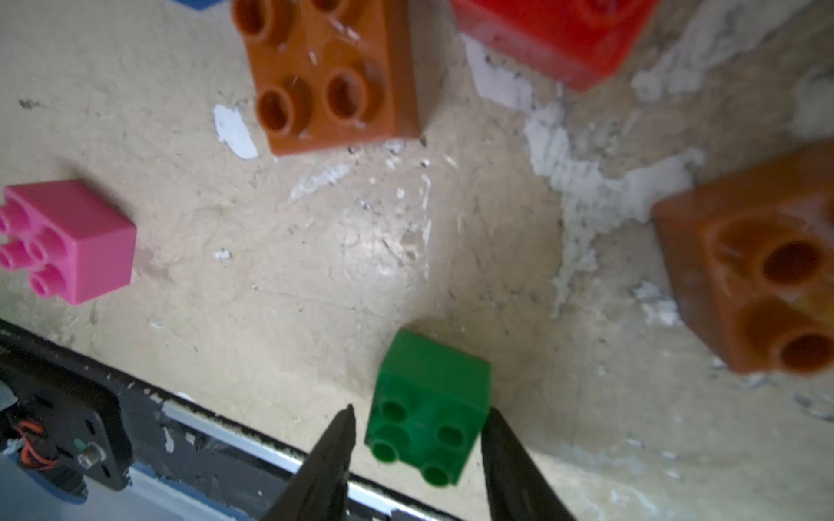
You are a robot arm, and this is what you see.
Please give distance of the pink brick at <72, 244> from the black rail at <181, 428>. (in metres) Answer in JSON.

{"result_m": 0.107}

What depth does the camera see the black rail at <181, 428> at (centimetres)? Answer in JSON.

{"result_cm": 15.8}

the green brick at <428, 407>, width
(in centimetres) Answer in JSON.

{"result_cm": 3.1}

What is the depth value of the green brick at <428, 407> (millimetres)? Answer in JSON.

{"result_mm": 82}

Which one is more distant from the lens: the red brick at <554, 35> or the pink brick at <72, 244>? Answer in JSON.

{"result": "pink brick"}

